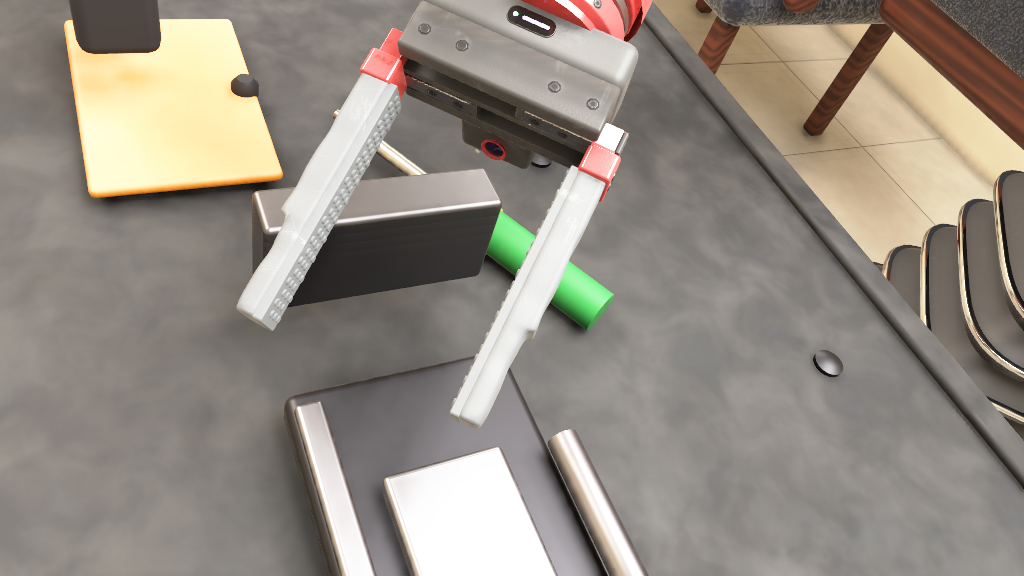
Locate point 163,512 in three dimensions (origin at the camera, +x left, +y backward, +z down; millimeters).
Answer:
(159, -353, 103)

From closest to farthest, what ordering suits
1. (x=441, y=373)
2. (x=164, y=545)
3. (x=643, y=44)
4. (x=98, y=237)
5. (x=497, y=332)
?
(x=497, y=332), (x=164, y=545), (x=441, y=373), (x=98, y=237), (x=643, y=44)

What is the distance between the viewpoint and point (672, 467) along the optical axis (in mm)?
438

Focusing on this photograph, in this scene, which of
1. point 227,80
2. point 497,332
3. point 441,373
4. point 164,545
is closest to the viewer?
point 497,332

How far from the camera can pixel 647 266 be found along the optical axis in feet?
1.765

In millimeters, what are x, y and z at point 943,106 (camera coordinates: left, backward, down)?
(-1311, -2347, -551)

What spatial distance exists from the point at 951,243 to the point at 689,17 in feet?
5.208

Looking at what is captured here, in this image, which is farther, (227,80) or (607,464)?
(227,80)

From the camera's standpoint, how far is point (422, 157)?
55.2 centimetres

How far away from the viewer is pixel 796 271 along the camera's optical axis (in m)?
0.575

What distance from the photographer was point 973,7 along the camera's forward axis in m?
1.456

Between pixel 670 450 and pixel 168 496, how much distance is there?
0.265 metres

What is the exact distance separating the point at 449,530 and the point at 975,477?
35.6cm

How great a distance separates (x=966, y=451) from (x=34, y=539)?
0.529 metres

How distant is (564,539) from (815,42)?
2.590 m

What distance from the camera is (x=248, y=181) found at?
480 mm

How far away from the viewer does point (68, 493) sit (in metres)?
0.348

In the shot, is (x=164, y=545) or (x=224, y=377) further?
(x=224, y=377)

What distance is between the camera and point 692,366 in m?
0.490

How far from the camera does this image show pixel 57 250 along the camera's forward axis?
1.402 ft

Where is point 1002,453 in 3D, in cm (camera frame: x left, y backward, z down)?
(-31.8, -50.1, 10.7)

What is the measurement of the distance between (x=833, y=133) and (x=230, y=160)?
6.868ft

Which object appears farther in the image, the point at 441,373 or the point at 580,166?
the point at 441,373
